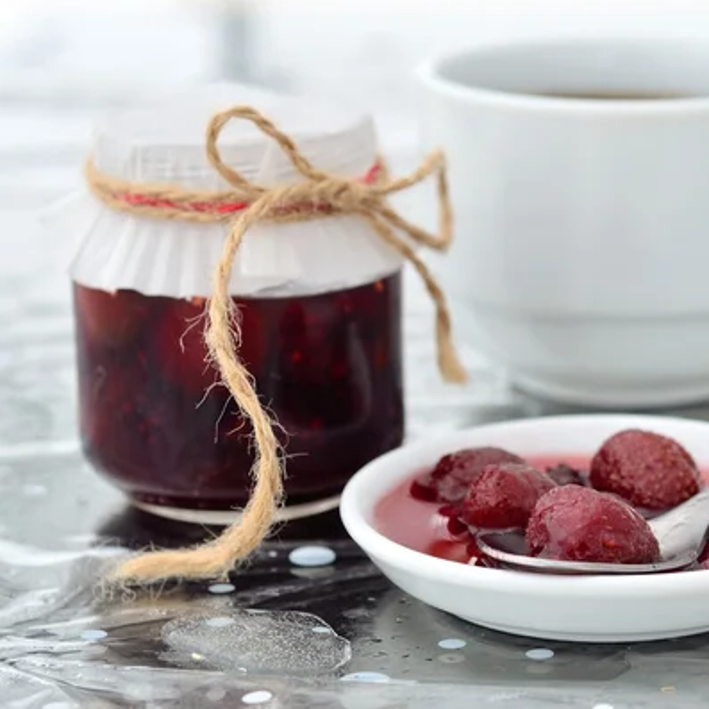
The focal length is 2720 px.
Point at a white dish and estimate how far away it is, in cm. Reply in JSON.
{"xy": [608, 593], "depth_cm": 50.7}
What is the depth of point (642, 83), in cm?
69.6
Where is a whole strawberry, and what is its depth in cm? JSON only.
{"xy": [590, 529], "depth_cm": 51.4}
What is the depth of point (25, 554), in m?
0.57
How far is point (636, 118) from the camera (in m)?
0.62
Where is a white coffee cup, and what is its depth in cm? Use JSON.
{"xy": [642, 209], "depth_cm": 62.9}
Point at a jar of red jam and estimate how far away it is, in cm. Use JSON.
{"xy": [274, 295], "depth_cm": 57.0}
